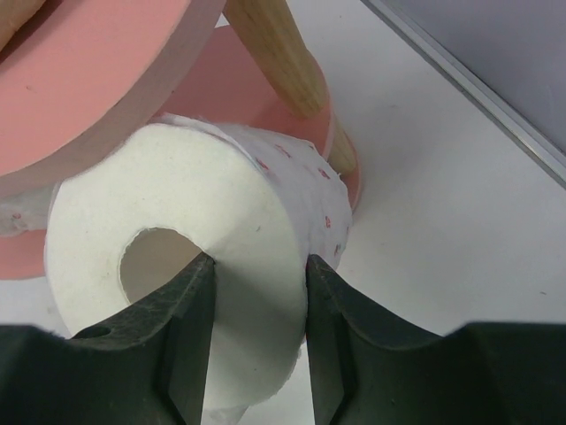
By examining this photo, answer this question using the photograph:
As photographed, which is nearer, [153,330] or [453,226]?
[153,330]

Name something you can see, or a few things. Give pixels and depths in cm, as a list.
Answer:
- white pink-dotted roll (248, 199): 12.4 cm
- shelf (27, 116): 12.7 cm

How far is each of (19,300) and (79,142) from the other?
60.2 cm

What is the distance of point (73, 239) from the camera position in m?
0.145

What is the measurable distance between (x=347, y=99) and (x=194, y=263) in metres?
0.403

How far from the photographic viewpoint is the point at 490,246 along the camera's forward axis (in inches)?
15.79

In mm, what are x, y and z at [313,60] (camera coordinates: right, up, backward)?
(19, 96, -245)

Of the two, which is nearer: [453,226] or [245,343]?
[245,343]

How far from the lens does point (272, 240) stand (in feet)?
0.407

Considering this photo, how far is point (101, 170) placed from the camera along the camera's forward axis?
0.135 m

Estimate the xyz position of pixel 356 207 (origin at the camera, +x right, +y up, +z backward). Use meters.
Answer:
(0.085, 0.006, -0.450)

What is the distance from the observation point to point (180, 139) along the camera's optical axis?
0.412 ft

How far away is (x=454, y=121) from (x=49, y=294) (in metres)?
0.608

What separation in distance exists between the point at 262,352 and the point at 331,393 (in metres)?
0.053

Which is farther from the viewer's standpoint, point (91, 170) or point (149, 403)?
point (91, 170)

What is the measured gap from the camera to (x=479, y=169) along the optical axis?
0.418 m

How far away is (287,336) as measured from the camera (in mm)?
128

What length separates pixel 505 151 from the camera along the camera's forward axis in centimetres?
41.4
